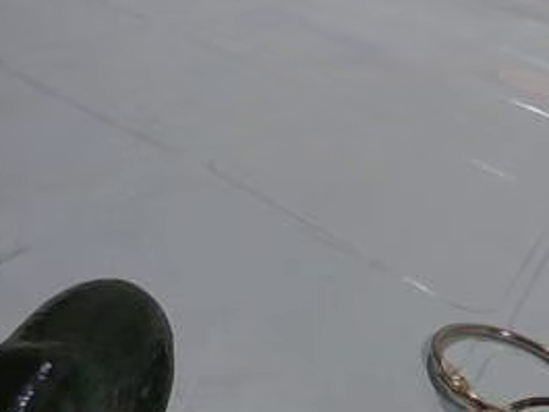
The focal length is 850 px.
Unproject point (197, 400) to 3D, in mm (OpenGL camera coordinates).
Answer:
(-16, -41, -176)

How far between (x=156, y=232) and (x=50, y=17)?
21.1cm

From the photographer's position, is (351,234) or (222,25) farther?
(222,25)

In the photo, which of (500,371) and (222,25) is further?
(222,25)

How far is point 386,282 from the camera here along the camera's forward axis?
23.6 cm

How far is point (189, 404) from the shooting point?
17.5cm

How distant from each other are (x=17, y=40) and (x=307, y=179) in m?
0.153

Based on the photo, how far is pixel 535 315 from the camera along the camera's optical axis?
0.767 feet

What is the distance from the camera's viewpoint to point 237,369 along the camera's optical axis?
0.617 feet

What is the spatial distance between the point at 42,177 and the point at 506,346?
0.469ft

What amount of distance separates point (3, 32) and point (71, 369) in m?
0.329

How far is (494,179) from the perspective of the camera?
32.9 centimetres

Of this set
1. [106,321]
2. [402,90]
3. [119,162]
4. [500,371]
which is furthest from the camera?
[402,90]

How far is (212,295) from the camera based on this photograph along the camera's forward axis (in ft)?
0.706

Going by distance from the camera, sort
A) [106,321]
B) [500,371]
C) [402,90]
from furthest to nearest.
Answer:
[402,90]
[500,371]
[106,321]

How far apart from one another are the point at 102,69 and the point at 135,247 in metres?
0.149

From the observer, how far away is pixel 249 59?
41.5cm

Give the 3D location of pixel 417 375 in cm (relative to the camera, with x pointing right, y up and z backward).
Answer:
(3.4, -4.1, -19.8)

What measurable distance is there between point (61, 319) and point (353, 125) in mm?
275

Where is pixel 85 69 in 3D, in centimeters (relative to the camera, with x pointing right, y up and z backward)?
(-7.4, 5.5, -35.4)

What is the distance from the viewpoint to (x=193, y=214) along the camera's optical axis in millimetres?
253

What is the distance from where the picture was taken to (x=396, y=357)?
0.667 ft

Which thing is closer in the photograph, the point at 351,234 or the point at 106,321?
the point at 106,321
